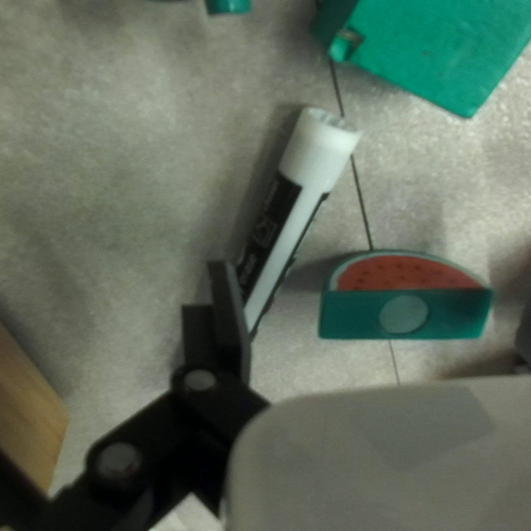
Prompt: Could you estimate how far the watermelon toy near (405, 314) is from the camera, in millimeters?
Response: 169 mm from the camera.

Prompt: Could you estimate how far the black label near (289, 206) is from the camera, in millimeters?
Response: 161 mm from the camera.

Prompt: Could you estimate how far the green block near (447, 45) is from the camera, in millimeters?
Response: 120 mm from the camera.

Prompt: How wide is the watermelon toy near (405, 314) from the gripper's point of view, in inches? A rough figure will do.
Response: The watermelon toy near (405, 314): about 1 in.

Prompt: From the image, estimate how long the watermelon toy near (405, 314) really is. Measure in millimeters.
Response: Around 52 mm, longest side.

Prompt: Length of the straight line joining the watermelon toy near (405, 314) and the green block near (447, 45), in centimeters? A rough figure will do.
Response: Somewhere around 8 cm.

